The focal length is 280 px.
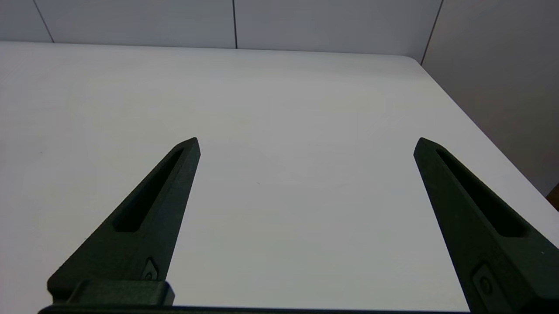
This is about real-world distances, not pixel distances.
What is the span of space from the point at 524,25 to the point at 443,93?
0.25 meters

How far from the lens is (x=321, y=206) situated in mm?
301

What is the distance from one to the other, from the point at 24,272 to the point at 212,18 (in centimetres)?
54.4

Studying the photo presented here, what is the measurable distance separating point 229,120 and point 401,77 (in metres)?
0.35

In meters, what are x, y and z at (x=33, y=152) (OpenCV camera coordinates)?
(-0.321, -0.008, 0.364)

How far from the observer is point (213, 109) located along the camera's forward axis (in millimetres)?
447

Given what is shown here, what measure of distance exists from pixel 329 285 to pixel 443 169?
17.1 cm

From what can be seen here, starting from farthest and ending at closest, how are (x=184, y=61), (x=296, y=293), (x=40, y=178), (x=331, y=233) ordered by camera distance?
(x=184, y=61) → (x=40, y=178) → (x=331, y=233) → (x=296, y=293)

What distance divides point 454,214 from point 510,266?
26 millimetres

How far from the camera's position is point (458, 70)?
2.066ft

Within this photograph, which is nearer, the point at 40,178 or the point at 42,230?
the point at 42,230

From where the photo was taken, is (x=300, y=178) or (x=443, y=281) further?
(x=300, y=178)

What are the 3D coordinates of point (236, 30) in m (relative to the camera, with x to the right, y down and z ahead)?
(-0.095, -0.283, 0.620)

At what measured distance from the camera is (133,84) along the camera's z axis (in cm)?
51.1

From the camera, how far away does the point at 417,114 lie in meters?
0.44

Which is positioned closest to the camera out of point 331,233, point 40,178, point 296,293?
point 296,293

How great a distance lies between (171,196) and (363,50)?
63.3 cm

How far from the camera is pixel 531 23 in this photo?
0.55m

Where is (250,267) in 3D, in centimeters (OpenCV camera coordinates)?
(-2.6, 9.7, 25.1)

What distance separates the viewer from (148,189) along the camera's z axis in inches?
3.78

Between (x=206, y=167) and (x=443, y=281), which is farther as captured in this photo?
(x=206, y=167)

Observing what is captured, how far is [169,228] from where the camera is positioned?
9.6cm

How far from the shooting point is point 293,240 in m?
0.27
